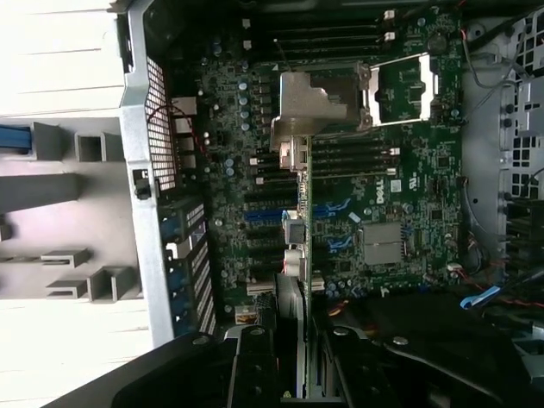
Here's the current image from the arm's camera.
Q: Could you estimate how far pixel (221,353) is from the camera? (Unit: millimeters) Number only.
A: 100
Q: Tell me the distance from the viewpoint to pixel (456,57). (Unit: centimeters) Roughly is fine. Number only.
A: 36
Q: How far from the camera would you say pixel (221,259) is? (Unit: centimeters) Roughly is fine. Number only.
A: 38
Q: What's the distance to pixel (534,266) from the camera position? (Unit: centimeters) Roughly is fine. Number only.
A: 31
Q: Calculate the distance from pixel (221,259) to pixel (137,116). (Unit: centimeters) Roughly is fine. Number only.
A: 21
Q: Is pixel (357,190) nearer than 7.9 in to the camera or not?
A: no
